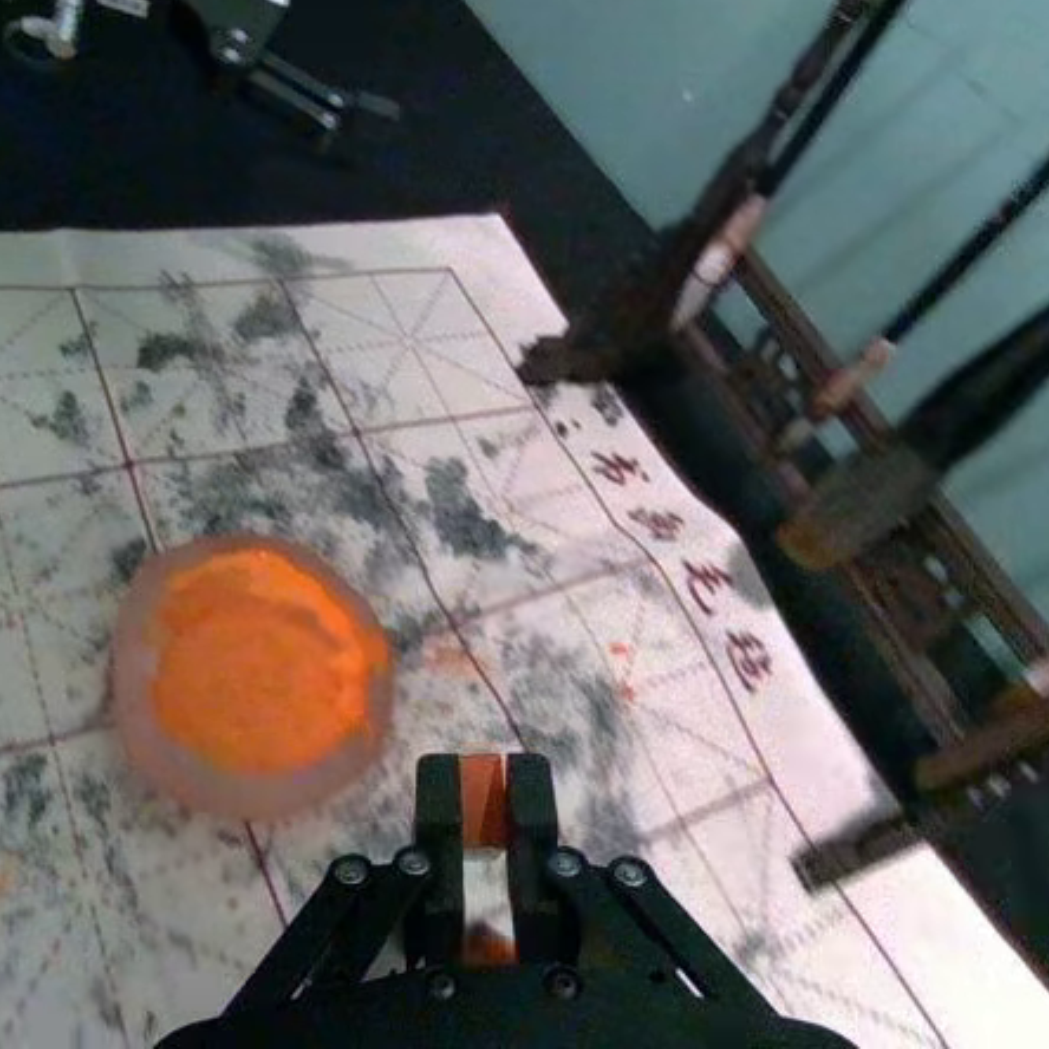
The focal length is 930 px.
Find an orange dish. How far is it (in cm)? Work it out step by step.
Pixel: (251, 665)
Edges: (252, 539), (252, 816)
Apparent size = 816 - 539 = 277 px
True size ≈ 9.7 cm
Distance = focal length × true size / apparent size = 930 × 9.7 / 277 = 32.6 cm
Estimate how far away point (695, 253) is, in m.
0.41
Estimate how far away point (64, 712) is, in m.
0.30
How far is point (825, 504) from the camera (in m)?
0.34
